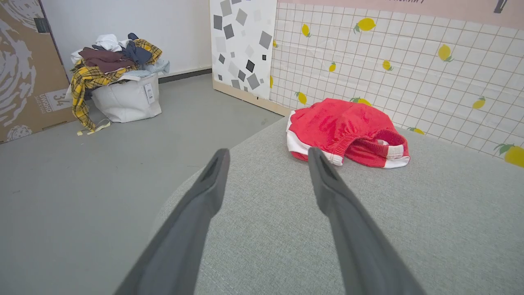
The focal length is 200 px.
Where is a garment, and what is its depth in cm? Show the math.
Position in the image: (341, 126)
Endpoints: (286, 126), (405, 139)
Size in the image = √((405 - 286)² + (139 - 126)²) = 120 px
Actual size ≈ 19.6 cm
Depth = focal length × actual size / size in the image = 200 × 19.6 / 120 = 32.7 cm
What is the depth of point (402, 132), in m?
0.439
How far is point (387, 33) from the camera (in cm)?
79.8
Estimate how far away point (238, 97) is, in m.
1.475
